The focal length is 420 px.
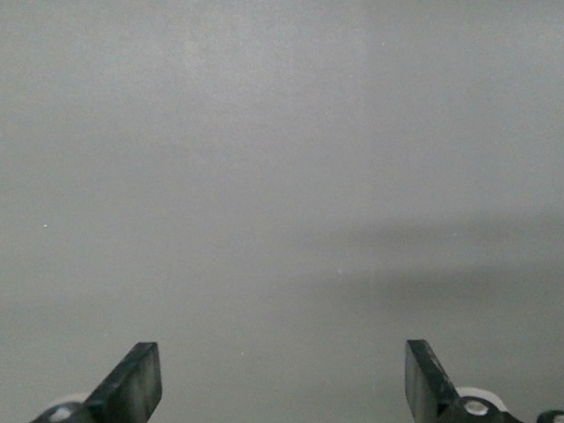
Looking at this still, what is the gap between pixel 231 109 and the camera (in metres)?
0.53

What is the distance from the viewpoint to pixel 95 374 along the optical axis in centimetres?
62.6

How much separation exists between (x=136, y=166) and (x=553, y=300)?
58.9 cm

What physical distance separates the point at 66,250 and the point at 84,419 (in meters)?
0.54

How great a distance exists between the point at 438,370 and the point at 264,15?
482mm

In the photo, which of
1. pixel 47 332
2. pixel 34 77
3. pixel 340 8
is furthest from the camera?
pixel 47 332

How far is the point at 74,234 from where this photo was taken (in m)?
0.58

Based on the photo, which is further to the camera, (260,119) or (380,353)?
(380,353)

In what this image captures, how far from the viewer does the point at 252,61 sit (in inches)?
20.41

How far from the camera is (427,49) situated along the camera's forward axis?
49.8 centimetres

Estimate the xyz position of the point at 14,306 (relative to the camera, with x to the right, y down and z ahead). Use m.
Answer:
(-0.375, 0.133, 0.614)

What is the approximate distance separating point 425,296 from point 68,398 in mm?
538

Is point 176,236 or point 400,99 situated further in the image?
point 176,236

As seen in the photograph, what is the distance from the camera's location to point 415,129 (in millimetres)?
518

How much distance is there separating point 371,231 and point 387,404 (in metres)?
0.26

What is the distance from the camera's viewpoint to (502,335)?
1.849ft

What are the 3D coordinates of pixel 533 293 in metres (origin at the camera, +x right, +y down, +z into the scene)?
(0.342, 0.112, 0.548)

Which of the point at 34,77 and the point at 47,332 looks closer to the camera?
the point at 34,77

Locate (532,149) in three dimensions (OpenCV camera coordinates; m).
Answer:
(0.318, -0.079, 0.510)

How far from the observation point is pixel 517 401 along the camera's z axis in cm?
58.1

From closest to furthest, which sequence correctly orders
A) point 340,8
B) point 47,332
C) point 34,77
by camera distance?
point 340,8 < point 34,77 < point 47,332

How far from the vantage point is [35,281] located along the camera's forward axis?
1.980ft

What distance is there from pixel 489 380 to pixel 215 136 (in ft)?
1.67
